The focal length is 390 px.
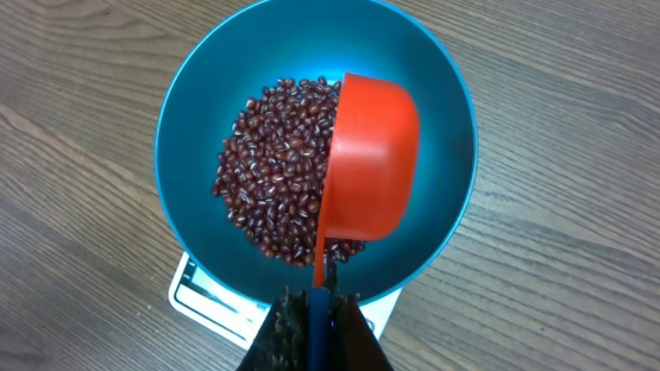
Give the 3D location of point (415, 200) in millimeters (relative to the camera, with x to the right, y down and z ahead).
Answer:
(53, 9, 241)

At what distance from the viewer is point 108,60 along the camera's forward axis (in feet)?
1.082

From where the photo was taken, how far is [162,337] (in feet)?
0.993

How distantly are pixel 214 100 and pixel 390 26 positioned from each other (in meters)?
0.115

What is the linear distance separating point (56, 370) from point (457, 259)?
328mm

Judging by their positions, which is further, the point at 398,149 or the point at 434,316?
the point at 434,316

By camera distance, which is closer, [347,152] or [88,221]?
[347,152]

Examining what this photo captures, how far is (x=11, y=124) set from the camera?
0.337 metres

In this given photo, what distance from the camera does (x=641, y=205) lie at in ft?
0.873

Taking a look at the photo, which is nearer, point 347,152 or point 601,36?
point 347,152

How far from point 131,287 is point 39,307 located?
0.084 m

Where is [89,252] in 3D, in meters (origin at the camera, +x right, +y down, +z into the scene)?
(-0.198, 0.055, 0.317)

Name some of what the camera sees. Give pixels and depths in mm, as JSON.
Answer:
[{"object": "blue bowl", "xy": [188, 102], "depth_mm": 221}]

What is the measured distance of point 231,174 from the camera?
247 millimetres

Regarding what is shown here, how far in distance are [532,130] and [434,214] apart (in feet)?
0.413

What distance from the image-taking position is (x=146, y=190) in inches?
12.39

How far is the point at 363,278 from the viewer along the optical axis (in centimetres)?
21.7

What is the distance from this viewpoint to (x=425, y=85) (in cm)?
21.8
